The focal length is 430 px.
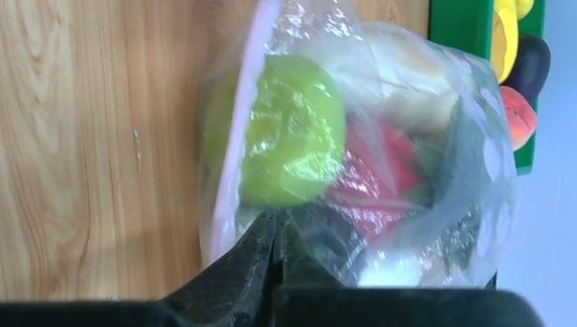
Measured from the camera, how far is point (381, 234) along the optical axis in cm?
20.2

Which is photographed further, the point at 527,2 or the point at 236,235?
the point at 527,2

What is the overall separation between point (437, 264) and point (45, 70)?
194 mm

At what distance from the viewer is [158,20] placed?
0.200 metres

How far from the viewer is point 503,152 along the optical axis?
0.247 meters

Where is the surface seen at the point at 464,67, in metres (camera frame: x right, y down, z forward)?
(0.119, -0.065, 0.292)

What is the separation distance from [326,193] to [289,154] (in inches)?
1.12

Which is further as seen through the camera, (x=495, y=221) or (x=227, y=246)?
(x=495, y=221)

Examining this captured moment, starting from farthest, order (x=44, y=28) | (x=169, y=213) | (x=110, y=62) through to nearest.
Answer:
(x=169, y=213), (x=110, y=62), (x=44, y=28)

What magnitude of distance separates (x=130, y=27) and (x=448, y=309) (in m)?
0.190

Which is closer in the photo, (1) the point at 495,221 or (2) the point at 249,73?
(2) the point at 249,73

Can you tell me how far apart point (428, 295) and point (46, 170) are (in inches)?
6.64

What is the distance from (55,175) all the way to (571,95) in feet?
2.126

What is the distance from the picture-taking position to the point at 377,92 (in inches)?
9.18

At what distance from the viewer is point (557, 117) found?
1.986 ft

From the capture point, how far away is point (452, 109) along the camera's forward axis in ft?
0.799

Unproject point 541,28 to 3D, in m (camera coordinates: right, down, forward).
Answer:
(0.330, -0.176, 0.561)

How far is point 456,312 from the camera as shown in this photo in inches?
1.30

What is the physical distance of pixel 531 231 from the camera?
65.2cm

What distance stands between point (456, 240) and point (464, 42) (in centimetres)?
25.0

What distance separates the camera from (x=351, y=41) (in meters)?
0.225

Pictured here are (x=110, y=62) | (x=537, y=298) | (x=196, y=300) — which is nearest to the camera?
(x=196, y=300)

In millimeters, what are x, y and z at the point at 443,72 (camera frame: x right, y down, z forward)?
(93, -55, 259)
